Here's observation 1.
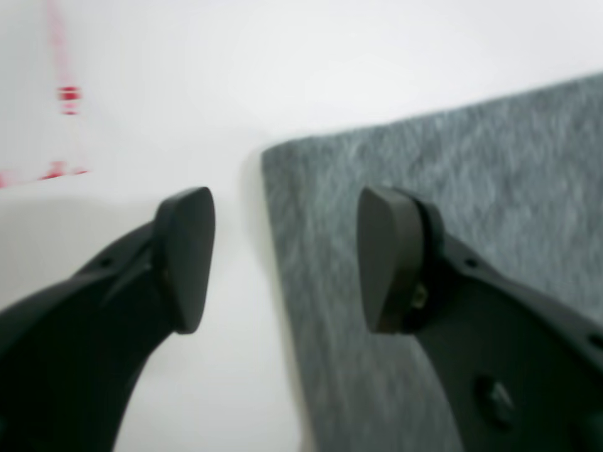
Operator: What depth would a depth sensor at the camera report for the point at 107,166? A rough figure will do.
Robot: About 19 cm.
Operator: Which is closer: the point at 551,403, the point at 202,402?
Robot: The point at 551,403.
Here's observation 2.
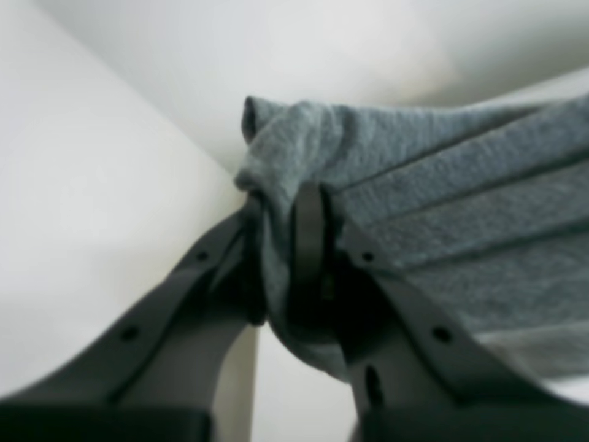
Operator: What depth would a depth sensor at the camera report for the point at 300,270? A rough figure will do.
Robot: About 10 cm.
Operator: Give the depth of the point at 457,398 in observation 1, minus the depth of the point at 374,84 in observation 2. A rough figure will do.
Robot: -51 cm.
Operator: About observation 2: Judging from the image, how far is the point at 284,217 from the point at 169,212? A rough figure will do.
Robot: About 56 cm.
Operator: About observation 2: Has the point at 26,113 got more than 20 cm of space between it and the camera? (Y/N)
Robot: Y.
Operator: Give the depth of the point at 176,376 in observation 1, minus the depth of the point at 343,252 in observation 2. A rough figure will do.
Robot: 10 cm.
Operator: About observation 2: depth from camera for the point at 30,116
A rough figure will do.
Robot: About 43 cm.
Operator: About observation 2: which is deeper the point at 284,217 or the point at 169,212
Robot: The point at 169,212.
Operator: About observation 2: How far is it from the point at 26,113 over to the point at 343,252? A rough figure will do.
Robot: About 52 cm.
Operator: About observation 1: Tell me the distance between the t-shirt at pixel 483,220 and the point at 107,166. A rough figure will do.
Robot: About 20 cm.
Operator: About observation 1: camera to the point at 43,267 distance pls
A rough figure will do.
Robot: About 19 cm.
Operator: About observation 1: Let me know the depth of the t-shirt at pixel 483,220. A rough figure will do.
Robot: About 17 cm.
